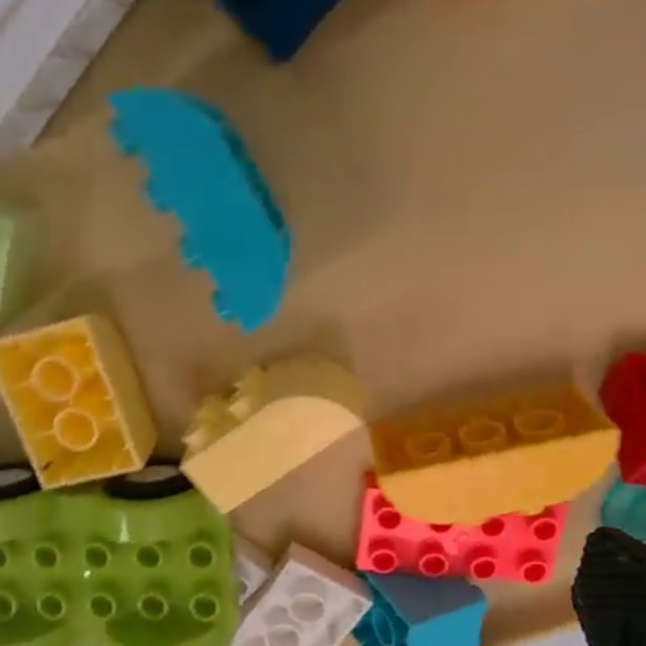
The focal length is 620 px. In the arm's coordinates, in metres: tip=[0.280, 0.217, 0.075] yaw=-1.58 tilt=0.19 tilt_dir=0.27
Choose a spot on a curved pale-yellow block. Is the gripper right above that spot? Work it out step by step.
Curved pale-yellow block: pixel (272, 428)
Spot straight below the gripper: (298, 403)
Offset right in the picture ~ -0.006 m
Offset up in the picture ~ -0.007 m
Picture right, in the arm's axes = (cos(yaw), sin(yaw)) = (cos(-1.58), sin(-1.58)) = (-0.009, -1.000)
Picture up, in the arm's axes = (-sin(yaw), cos(yaw)) = (1.000, -0.009)
Move = offset right * picture right + offset up * picture up = -0.006 * (-0.009, -1.000) + (-0.007) * (1.000, -0.009) = (-0.007, 0.006) m
Target = tip + move = (0.280, 0.217) + (-0.007, 0.006) = (0.273, 0.223) m
Length of the move = sqrt((-0.007)**2 + 0.006**2) = 0.009 m
Lined up (within 0.02 m)? 0.009 < 0.02, so yes
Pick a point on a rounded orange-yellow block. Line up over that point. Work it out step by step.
Rounded orange-yellow block: pixel (491, 453)
Spot straight below the gripper: (298, 403)
Offset right in the picture ~ 0.052 m
Offset up in the picture ~ -0.016 m
Picture right, in the arm's axes = (cos(yaw), sin(yaw)) = (cos(-1.58), sin(-1.58)) = (-0.009, -1.000)
Picture up, in the arm's axes = (-sin(yaw), cos(yaw)) = (1.000, -0.009)
Move = offset right * picture right + offset up * picture up = 0.052 * (-0.009, -1.000) + (-0.016) * (1.000, -0.009) = (-0.016, -0.052) m
Target = tip + move = (0.280, 0.217) + (-0.016, -0.052) = (0.264, 0.165) m
Length of the move = sqrt((-0.016)**2 + (-0.052)**2) = 0.054 m
Lined up before the move (within 0.02 m)? 0.054 >= 0.02, so no
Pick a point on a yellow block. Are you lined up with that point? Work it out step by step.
Yellow block: pixel (73, 401)
Spot straight below the gripper: (298, 403)
Offset right in the picture ~ -0.065 m
Offset up in the picture ~ -0.006 m
Picture right, in the arm's axes = (cos(yaw), sin(yaw)) = (cos(-1.58), sin(-1.58)) = (-0.009, -1.000)
Picture up, in the arm's axes = (-sin(yaw), cos(yaw)) = (1.000, -0.009)
Move = offset right * picture right + offset up * picture up = -0.065 * (-0.009, -1.000) + (-0.006) * (1.000, -0.009) = (-0.005, 0.065) m
Target = tip + move = (0.280, 0.217) + (-0.005, 0.065) = (0.275, 0.282) m
Length of the move = sqrt((-0.005)**2 + 0.065**2) = 0.065 m
Lined up (within 0.02 m)? 0.065 >= 0.02, so no
